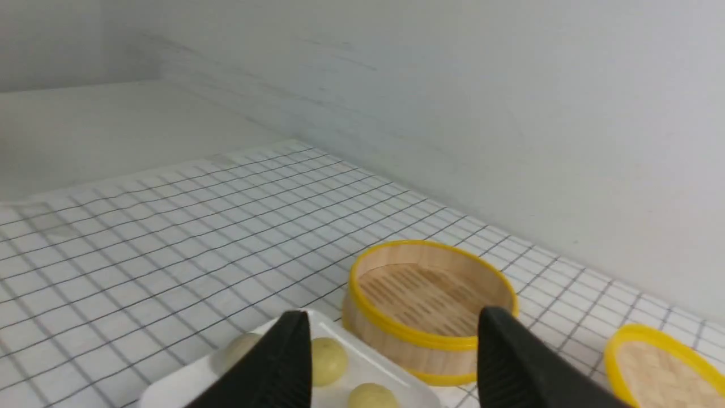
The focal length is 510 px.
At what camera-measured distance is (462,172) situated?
1018mm

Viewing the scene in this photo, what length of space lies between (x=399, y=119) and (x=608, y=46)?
42.8 cm

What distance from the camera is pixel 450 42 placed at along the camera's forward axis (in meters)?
0.96

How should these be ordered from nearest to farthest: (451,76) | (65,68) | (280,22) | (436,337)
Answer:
(436,337), (451,76), (280,22), (65,68)

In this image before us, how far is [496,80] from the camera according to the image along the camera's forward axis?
91.8 cm

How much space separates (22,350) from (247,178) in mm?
565

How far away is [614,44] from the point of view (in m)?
0.78

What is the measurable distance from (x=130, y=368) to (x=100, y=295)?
5.81 inches

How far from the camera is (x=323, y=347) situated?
21.97 inches

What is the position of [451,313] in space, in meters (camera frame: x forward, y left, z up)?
(0.679, -0.103, -0.131)

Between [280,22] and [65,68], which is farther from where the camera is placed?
[65,68]

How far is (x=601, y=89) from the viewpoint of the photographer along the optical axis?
2.657ft

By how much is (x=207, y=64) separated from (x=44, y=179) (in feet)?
2.16

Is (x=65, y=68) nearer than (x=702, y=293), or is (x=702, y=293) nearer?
(x=702, y=293)

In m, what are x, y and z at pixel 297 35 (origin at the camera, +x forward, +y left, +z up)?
(1.211, 0.180, 0.419)

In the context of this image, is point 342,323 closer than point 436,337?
No

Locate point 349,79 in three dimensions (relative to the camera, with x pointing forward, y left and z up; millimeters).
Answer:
(1145, 54, 299)

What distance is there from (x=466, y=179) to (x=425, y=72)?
0.23m

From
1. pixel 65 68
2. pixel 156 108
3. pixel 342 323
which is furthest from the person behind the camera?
pixel 65 68

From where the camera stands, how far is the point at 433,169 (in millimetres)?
1062

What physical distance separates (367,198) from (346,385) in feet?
1.75

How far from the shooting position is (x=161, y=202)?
913mm

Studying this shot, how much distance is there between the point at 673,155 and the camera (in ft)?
2.53
